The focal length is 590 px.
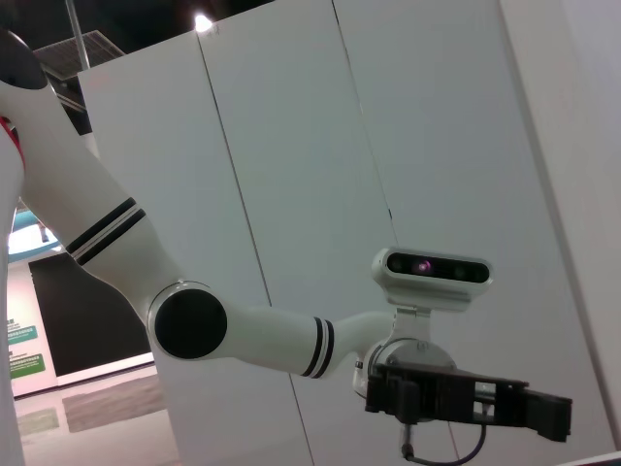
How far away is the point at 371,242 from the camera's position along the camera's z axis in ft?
4.48

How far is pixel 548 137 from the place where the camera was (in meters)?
1.14

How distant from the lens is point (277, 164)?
1391 millimetres

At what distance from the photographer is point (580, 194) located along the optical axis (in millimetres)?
1068

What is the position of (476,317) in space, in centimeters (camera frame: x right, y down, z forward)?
(36.5, 19.0, 134.8)

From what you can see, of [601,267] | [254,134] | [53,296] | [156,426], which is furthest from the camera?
[53,296]

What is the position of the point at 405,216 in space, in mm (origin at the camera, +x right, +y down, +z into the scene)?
(201, -41, 1338)

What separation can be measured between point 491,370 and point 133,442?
2.88m

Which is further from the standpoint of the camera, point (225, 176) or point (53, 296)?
point (53, 296)

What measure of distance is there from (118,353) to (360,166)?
400.8 cm

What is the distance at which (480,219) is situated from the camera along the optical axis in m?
1.30

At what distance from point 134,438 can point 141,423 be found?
21.0 centimetres

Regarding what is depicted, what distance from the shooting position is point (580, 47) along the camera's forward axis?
0.89m

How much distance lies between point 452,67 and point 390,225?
369mm

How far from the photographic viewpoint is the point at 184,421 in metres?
1.55

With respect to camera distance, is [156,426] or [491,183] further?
[156,426]

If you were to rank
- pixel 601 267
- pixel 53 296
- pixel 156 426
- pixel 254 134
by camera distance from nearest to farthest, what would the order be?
pixel 601 267, pixel 254 134, pixel 156 426, pixel 53 296

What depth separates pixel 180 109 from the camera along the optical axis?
143.0 centimetres

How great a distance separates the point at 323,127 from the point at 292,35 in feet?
0.72

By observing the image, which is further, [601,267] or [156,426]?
[156,426]

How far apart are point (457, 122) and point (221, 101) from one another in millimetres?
552

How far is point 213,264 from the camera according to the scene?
1.46 meters

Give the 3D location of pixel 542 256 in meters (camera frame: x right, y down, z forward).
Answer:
(0.489, 0.047, 1.281)
